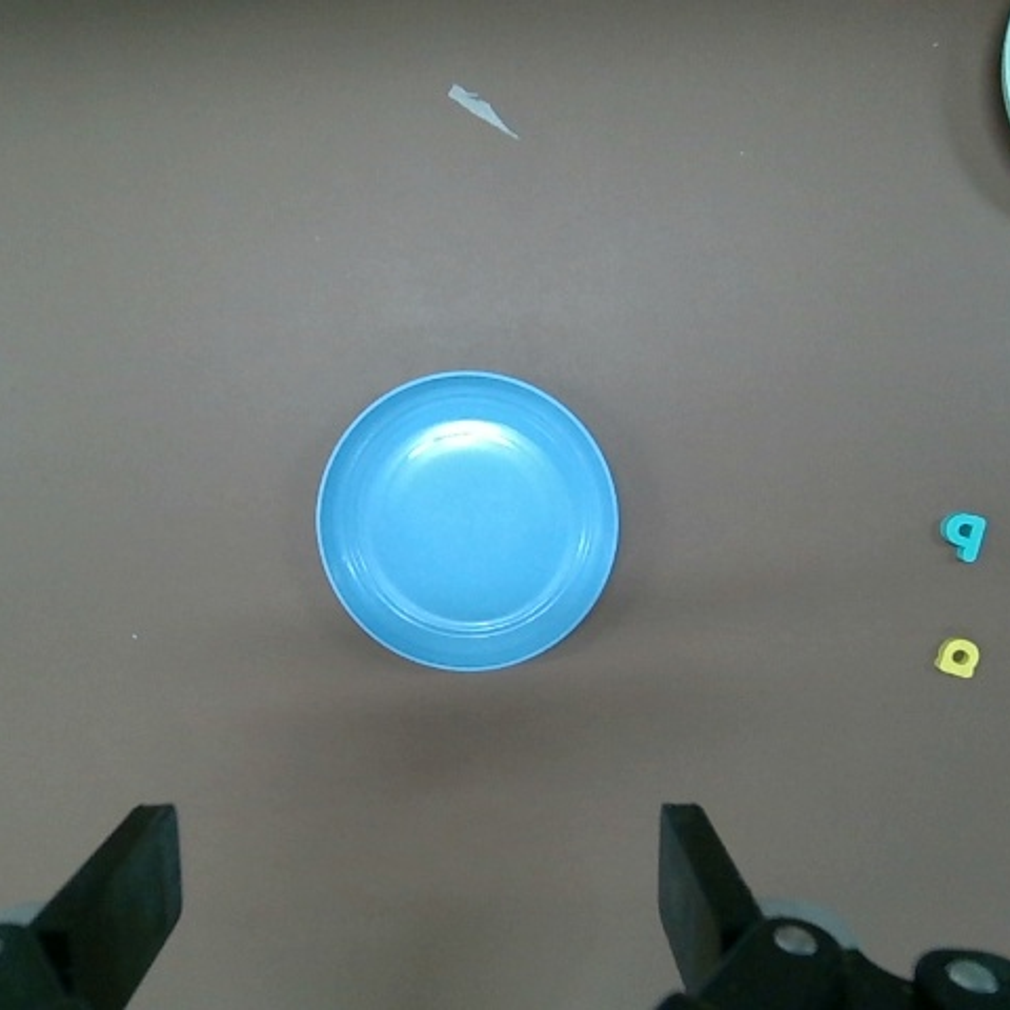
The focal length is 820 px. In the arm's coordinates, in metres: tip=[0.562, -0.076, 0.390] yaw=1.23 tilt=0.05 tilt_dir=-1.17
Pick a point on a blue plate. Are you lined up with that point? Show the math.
Blue plate: at (463, 495)
Spot straight below the gripper: (482, 533)
Gap right in the picture ≈ -0.012 m
Gap up in the picture ≈ 0.027 m
Picture right, in the arm's axes = (cos(yaw), sin(yaw)) = (cos(1.23), sin(1.23)) = (0.334, 0.942)
Picture up, in the arm's axes = (-sin(yaw), cos(yaw)) = (-0.942, 0.334)
Move = gap right × picture right + gap up × picture up = -0.012 × (0.334, 0.942) + 0.027 × (-0.942, 0.334) = (-0.029, -0.002) m
Target = tip + move = (0.562, -0.076) + (-0.029, -0.002) = (0.533, -0.078) m
Distance to move = √((-0.029)² + (-0.002)²) = 0.029 m
Lined up (within 0.02 m)? 0.029 ≥ 0.02, so no
